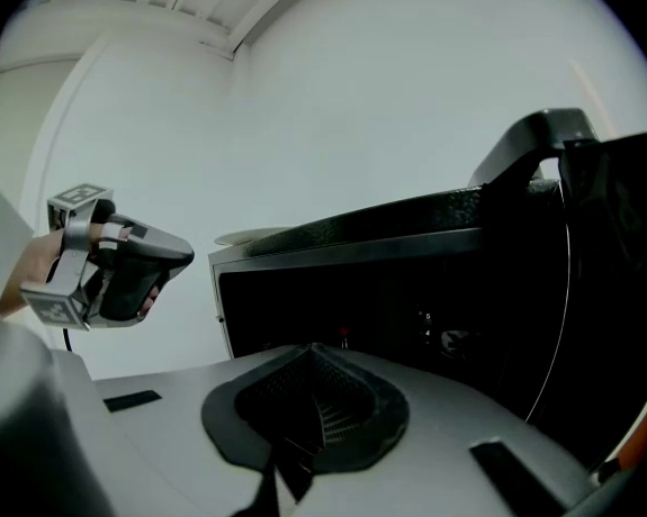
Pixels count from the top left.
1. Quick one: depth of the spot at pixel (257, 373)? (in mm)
63 millimetres
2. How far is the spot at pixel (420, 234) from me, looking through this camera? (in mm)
83 millimetres
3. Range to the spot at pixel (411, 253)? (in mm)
87 millimetres
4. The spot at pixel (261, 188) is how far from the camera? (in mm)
695 millimetres
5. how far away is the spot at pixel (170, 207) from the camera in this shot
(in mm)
558 millimetres
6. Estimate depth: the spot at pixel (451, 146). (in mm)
307 millimetres
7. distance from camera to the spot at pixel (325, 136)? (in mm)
496 millimetres
